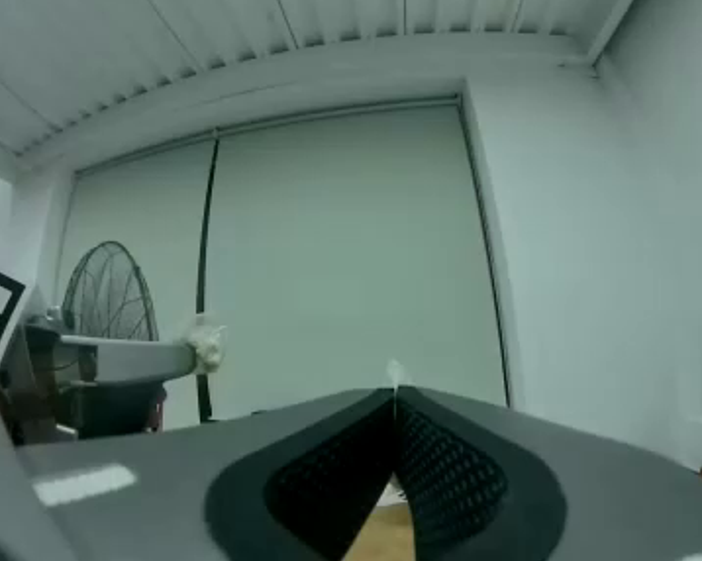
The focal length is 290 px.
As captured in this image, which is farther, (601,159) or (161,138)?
(161,138)

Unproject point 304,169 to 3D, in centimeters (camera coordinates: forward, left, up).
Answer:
(179.9, 30.5, 69.6)

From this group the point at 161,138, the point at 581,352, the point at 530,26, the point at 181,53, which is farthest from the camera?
the point at 161,138

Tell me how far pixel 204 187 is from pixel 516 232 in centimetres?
199.5

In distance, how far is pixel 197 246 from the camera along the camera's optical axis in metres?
1.868

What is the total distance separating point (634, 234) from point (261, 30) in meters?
2.529

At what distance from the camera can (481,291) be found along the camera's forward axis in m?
1.484

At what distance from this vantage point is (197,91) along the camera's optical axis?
5.855ft

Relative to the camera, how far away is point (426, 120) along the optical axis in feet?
5.571

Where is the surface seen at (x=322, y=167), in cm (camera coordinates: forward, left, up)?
(177.7, 19.0, 70.2)

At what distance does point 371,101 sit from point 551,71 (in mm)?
1251

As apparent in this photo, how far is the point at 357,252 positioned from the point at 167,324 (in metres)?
1.328

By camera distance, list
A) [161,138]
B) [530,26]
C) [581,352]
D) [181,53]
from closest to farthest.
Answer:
[581,352] < [530,26] < [181,53] < [161,138]

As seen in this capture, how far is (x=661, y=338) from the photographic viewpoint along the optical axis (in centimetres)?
104.0

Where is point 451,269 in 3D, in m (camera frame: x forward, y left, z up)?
(1.532, -0.543, 0.052)

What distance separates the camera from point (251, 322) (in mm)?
1709

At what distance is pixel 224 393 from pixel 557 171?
7.418 ft

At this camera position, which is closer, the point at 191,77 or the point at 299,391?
the point at 299,391

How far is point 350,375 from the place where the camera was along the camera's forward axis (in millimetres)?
1555

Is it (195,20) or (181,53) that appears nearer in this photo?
(195,20)

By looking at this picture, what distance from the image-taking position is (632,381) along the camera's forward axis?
1055 millimetres

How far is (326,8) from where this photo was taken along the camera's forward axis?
1.328 meters

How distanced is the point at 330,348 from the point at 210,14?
2094mm
